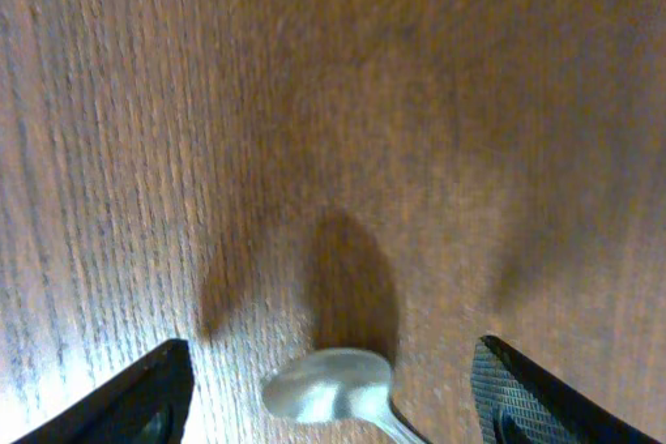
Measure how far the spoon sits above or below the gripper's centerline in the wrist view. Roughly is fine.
down 17 mm
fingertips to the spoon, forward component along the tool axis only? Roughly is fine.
7 mm
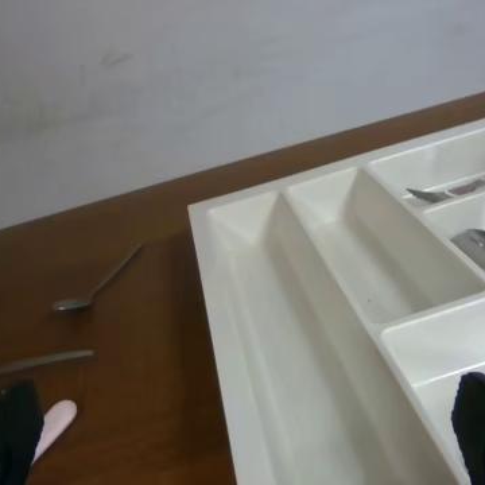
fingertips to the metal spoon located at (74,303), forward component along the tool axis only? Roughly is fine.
277 mm
